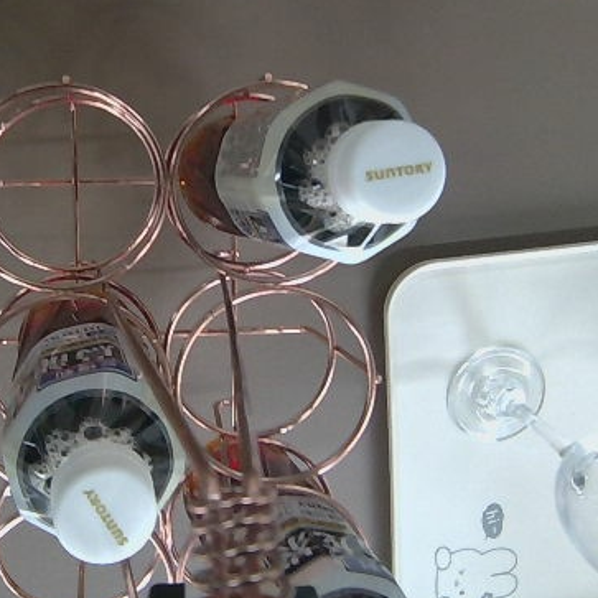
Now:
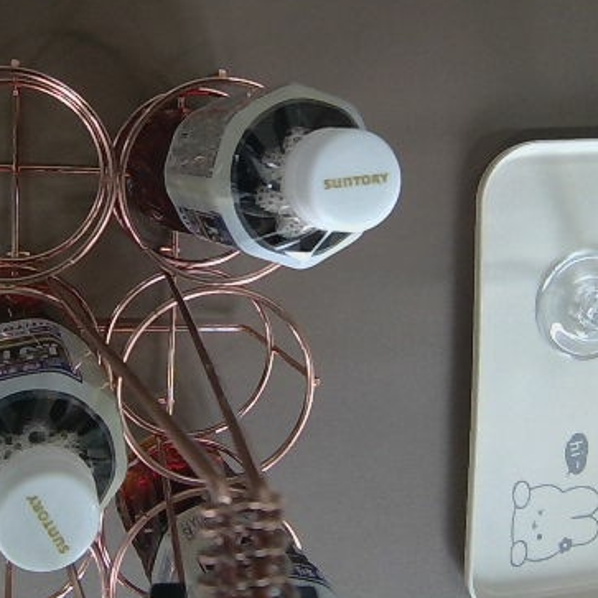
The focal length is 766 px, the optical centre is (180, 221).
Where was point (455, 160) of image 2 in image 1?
[364, 278]
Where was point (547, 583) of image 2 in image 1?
out of view
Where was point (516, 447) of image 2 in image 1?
[435, 519]
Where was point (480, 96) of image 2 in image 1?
hidden
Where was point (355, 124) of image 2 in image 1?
moved
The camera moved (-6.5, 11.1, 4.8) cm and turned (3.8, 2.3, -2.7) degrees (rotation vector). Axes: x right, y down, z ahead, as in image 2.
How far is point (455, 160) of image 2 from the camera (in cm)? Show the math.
Same point in image 1: (364, 278)
Lens distortion: small
With the camera's turn undone = (364, 278) rotated by (-3.8, -2.3, 2.7) degrees = (329, 337)
Shift in y = 337 − 160 = 177 px
Pixels from centre = 337 − 221 = 116 px
Depth = (focal length × move down − pixels from centre × move ahead) / shift = (766 × 11.1 − 116 × 4.8) / 177 = (8502.6 − 556.8) / 177 = 7945.8 / 177 = 44.9 cm
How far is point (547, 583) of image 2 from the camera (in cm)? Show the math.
Same point in image 1: out of view, so can't triangulate
Estimated depth ≈ 50.4 cm
